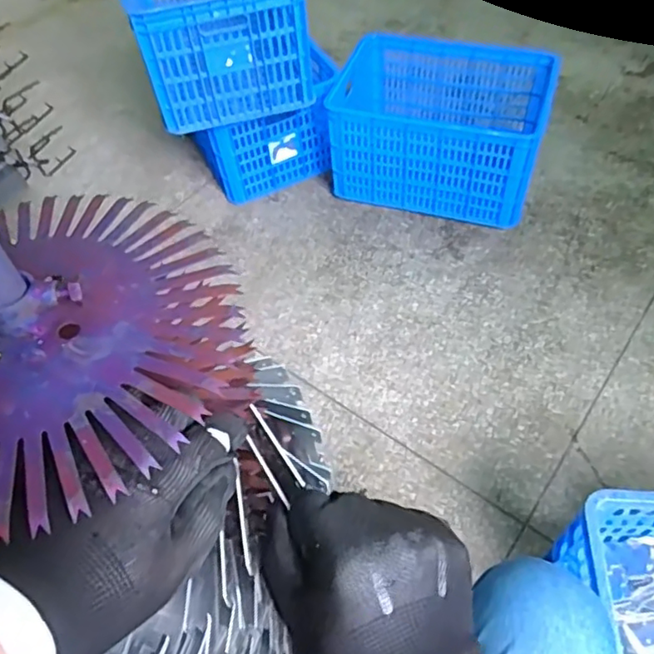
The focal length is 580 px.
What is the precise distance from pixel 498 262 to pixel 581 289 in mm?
170

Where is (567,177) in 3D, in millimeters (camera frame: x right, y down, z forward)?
(536, -332, 1296)

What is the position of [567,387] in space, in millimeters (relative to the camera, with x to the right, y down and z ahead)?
(441, 110, 1066)

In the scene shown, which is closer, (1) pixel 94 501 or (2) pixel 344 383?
(1) pixel 94 501

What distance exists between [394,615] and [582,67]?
4.935 feet

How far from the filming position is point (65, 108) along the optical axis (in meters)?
1.429

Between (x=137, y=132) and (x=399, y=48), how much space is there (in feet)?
2.230

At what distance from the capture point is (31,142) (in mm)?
1296

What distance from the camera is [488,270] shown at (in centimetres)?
122.0

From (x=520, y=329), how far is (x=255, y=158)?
26.34 inches

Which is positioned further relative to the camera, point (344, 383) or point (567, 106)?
point (567, 106)

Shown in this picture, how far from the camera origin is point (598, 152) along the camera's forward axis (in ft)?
4.329

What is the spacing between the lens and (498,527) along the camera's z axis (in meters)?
0.948

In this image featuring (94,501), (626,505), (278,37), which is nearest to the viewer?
(94,501)

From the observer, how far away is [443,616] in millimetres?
293

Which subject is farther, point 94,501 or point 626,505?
point 626,505

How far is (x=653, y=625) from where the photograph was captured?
0.749m

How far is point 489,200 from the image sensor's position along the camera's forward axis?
1202 mm

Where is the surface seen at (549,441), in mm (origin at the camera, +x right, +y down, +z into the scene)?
(388, 200, 1017)

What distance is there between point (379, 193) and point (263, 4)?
1.494ft

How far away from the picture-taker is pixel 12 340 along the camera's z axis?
322 mm

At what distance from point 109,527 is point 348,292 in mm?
977

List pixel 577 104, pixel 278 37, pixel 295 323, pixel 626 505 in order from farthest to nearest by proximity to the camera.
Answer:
pixel 577 104 → pixel 295 323 → pixel 278 37 → pixel 626 505
